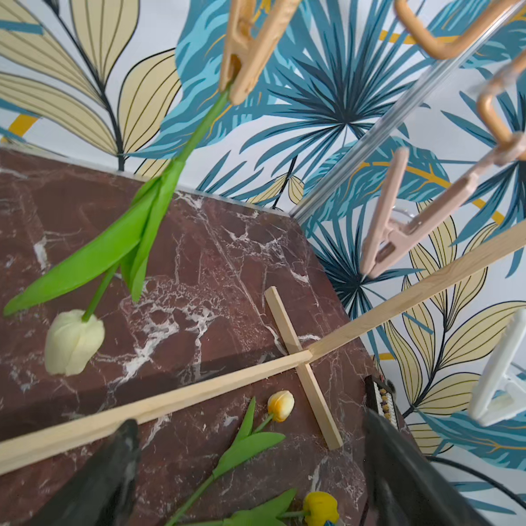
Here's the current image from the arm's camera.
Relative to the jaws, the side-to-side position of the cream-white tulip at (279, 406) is 1.5 inches right.
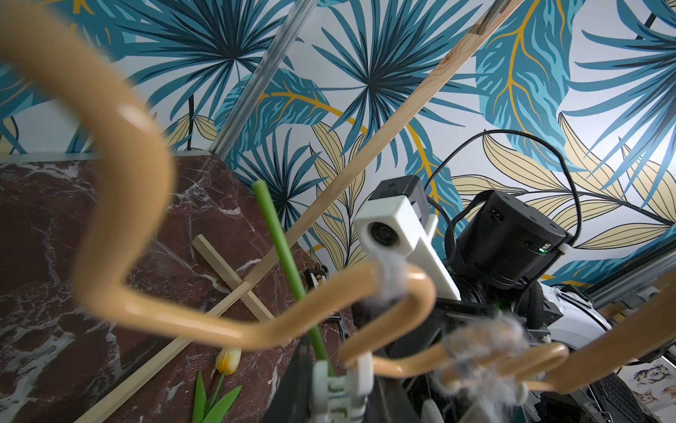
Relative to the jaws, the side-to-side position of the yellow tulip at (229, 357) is 6.6 inches left.
